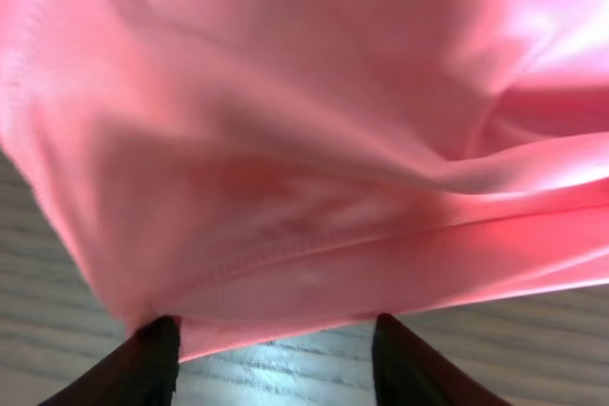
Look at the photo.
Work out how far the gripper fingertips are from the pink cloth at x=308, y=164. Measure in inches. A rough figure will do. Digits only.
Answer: 2
